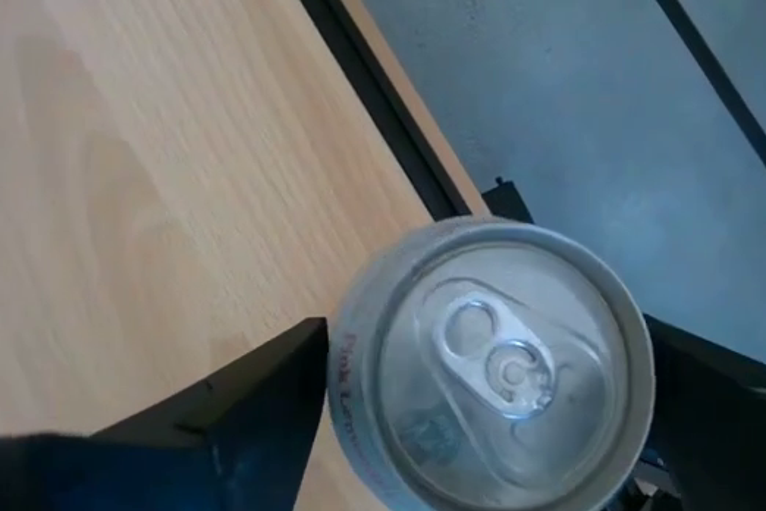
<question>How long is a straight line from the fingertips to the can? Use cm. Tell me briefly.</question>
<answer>Distance from the fingertips to the can: 2.5 cm.</answer>
